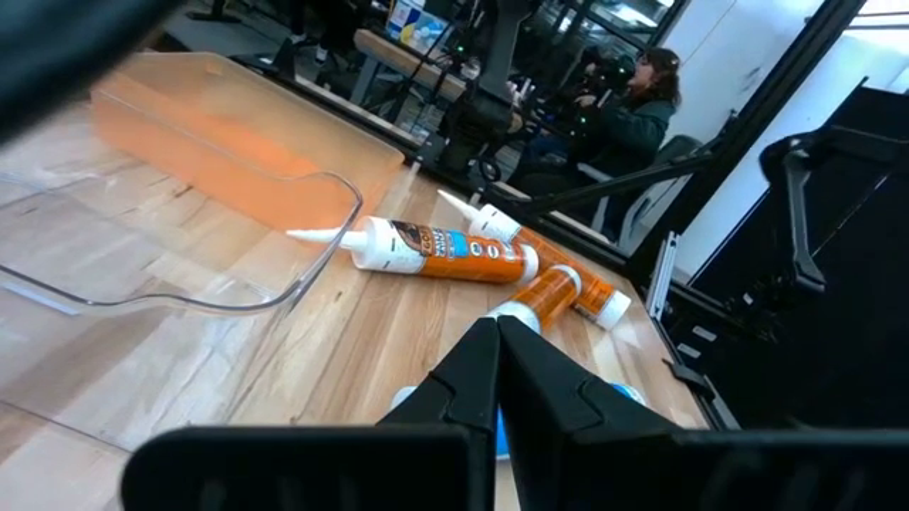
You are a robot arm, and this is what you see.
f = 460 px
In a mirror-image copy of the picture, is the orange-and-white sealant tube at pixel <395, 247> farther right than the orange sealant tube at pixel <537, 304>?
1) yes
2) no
1)
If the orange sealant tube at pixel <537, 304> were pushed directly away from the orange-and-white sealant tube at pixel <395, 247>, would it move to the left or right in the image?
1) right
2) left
1)
